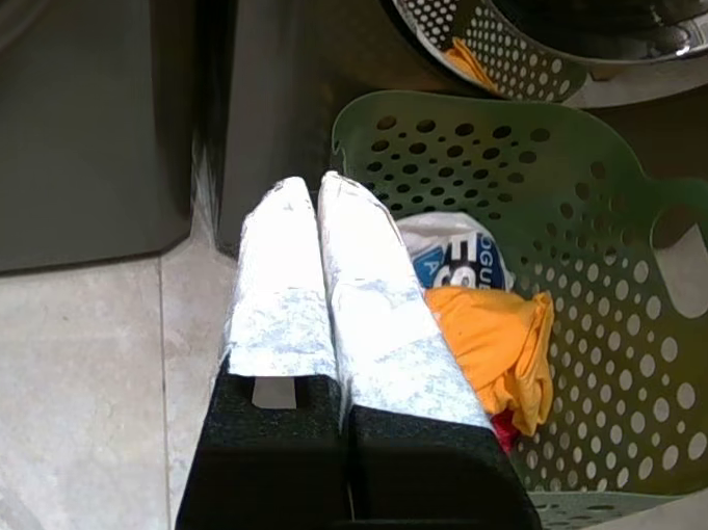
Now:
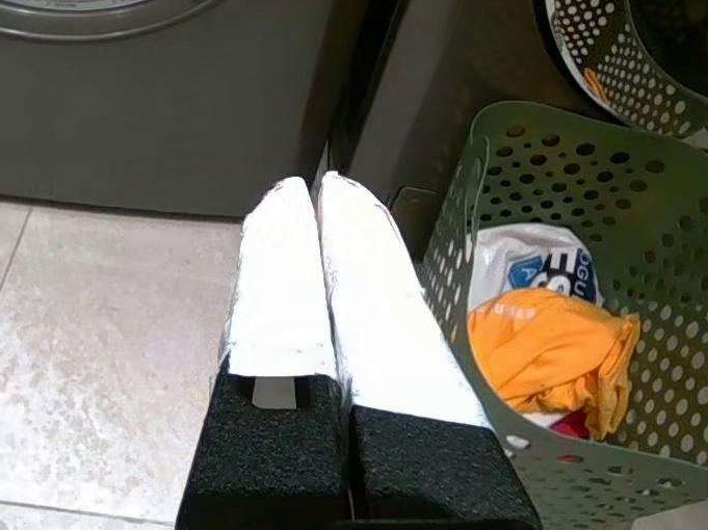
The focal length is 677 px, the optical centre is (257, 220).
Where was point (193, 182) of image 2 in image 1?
[54, 232]
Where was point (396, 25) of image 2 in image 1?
[231, 30]
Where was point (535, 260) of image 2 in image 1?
[436, 252]
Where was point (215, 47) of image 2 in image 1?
[31, 87]
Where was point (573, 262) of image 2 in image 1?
[474, 249]
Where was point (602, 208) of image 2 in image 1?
[495, 185]
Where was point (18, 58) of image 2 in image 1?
out of view
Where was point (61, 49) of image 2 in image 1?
out of view
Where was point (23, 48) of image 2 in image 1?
out of view
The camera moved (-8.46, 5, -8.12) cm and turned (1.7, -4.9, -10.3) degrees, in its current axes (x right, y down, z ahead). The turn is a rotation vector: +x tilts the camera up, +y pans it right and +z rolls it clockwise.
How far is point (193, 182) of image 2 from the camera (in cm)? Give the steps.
Same point in image 1: (54, 232)
Lens distortion: small
Without the rotation = (54, 232) rotated by (-1.7, 4.9, 10.3) degrees = (115, 221)
Parallax in x = 115 - 193 = -78 px
Pixels from centre = 115 - 257 = -142 px
Depth = (focal length * move right - pixels from centre * move ahead) / parallax = (677 * (-8.46) - (-142) * (-8.12)) / (-78) = (-5727.42 - 1153.04) / (-78) = -6880.46 / (-78) = 88.2 cm
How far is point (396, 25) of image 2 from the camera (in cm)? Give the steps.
Same point in image 1: (231, 30)
Lens distortion: small
Without the rotation = (231, 30) rotated by (-1.7, 4.9, 10.3) degrees = (321, 55)
Parallax in x = 321 - 396 = -75 px
Pixels from centre = 321 - 257 = 64 px
Depth = (focal length * move right - pixels from centre * move ahead) / parallax = (677 * (-8.46) - 64 * (-8.12)) / (-75) = (-5727.42 - (-519.68)) / (-75) = -5207.74 / (-75) = 69.4 cm
